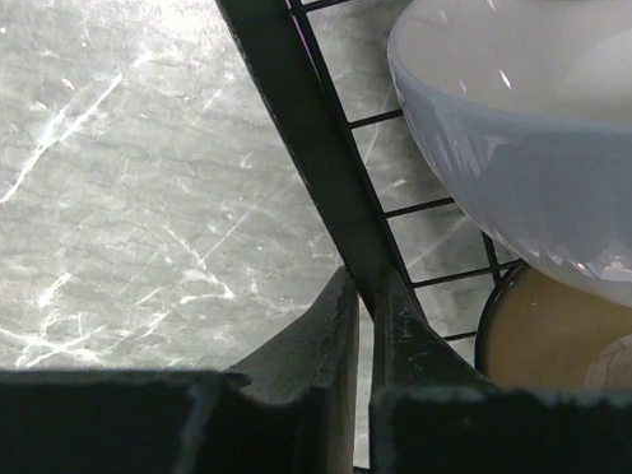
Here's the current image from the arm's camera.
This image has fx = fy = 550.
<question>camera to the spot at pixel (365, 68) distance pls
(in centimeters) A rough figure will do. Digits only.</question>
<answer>18</answer>
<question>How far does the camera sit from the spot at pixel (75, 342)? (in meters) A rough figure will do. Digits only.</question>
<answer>0.28</answer>
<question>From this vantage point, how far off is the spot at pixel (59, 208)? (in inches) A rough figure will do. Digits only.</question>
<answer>9</answer>
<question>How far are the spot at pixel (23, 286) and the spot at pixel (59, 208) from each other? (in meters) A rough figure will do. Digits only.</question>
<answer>0.05</answer>
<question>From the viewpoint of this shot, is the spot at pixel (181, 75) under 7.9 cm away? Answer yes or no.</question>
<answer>No</answer>
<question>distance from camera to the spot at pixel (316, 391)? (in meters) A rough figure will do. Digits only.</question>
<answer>0.07</answer>
